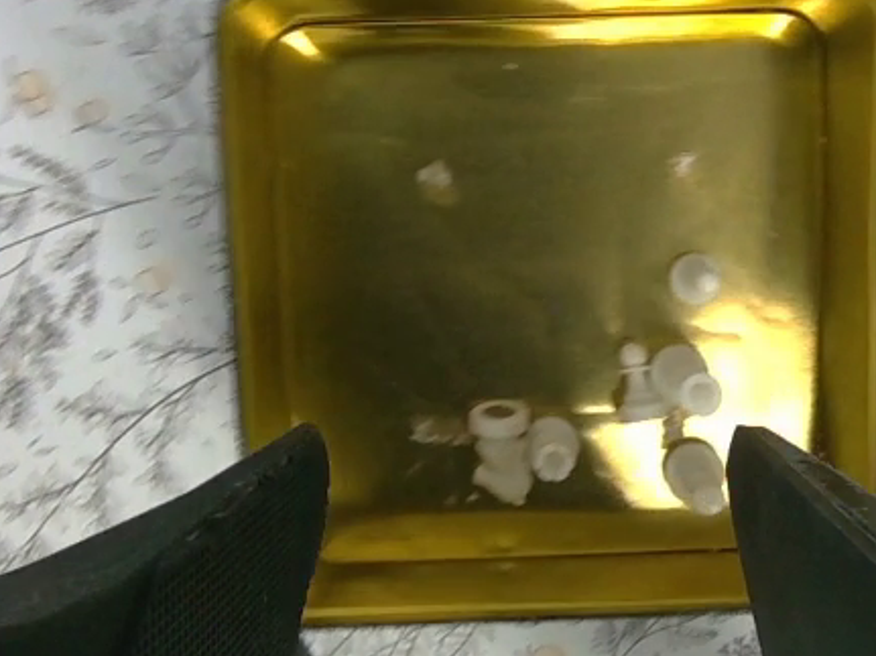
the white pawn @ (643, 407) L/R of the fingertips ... right
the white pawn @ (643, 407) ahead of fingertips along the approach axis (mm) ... 80
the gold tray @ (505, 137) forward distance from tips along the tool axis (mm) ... 138
